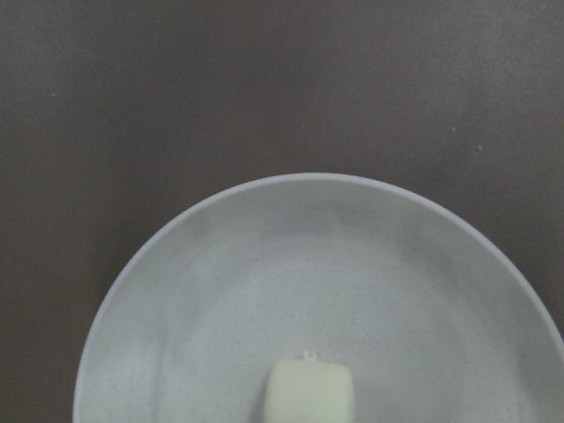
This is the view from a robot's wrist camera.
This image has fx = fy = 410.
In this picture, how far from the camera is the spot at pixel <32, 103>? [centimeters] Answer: ~23.0 centimeters
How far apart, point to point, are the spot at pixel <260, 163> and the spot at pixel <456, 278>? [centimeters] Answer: ~10.5 centimeters
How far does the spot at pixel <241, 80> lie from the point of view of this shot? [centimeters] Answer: ~21.2 centimeters
